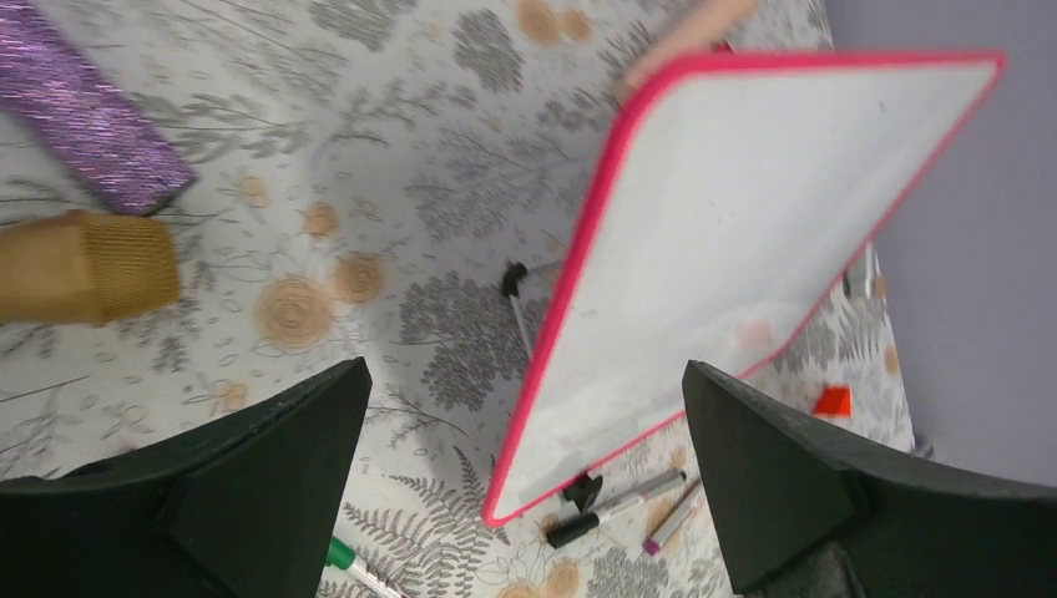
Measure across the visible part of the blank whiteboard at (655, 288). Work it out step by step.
Real size ~ 26.7 cm
Opposite edges: (483, 506), (842, 54)
Apparent size = sqrt((842 - 483)**2 + (506 - 54)**2) = 577 px
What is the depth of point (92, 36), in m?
0.25
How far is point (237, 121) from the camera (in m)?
0.28
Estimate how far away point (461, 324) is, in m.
0.35
